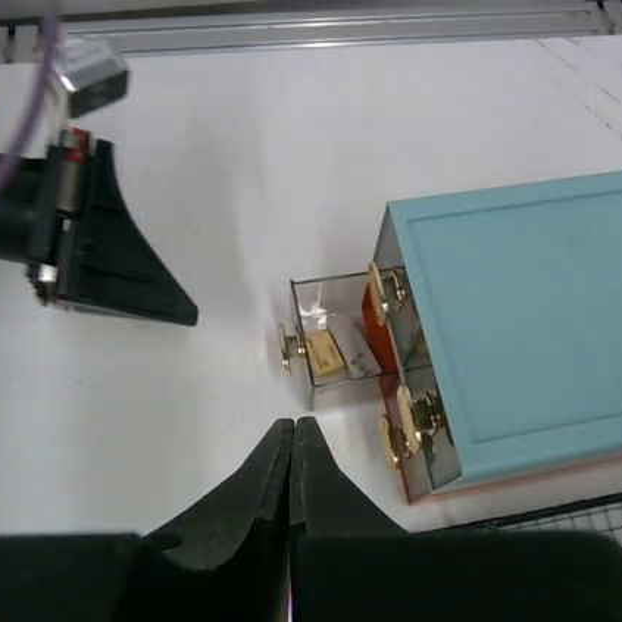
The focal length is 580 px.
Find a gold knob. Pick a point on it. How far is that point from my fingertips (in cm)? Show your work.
Where the fingertips would meet: at (297, 432), depth ≈ 14.9 cm
Gold knob: at (391, 434), depth ≈ 39.1 cm
Ahead = object depth − fingertip depth = 39.1 − 14.9 = 24.2 cm
Right of the fingertips ≈ 5.5 cm
Down from the fingertips ≈ 3.3 cm
Total distance = √(ahead² + right² + down²) = √(24.2² + 5.5² + 3.3²) = 25.0 cm
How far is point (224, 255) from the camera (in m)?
0.49
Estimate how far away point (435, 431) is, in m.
0.31
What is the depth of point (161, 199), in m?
0.50
